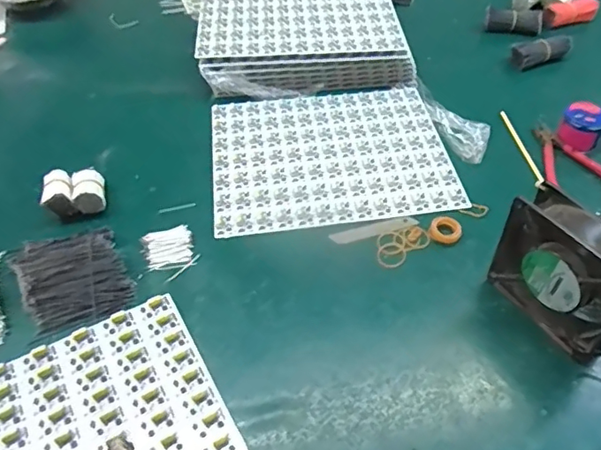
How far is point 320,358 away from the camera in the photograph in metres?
0.487

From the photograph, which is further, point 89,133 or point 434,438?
point 89,133

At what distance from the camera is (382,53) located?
739 millimetres

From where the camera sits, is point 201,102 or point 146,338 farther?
point 201,102

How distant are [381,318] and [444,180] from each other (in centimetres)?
20.7

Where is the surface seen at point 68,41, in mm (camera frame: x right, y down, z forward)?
(-356, -284, 852)

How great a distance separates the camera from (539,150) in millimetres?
659

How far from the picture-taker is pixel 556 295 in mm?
457

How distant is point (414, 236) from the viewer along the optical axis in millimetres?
574

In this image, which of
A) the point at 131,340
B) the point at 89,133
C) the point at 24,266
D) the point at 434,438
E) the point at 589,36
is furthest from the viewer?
the point at 589,36

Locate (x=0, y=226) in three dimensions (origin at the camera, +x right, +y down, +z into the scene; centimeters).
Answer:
(-33.1, 0.1, 61.9)

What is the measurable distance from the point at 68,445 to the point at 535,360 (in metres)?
0.404

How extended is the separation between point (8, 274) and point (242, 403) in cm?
27.8

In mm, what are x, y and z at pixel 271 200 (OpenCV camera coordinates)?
(-33, -28, 622)

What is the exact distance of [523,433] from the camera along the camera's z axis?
0.428 m

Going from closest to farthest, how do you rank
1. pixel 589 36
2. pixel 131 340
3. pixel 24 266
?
pixel 131 340 < pixel 24 266 < pixel 589 36

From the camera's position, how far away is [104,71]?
0.805 metres

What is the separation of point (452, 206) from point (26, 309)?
17.82 inches

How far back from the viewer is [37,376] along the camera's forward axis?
484 millimetres

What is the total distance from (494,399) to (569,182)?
311 millimetres

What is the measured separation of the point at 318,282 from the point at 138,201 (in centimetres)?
23.5

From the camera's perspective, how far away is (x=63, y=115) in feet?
2.420

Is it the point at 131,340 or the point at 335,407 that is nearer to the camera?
the point at 335,407
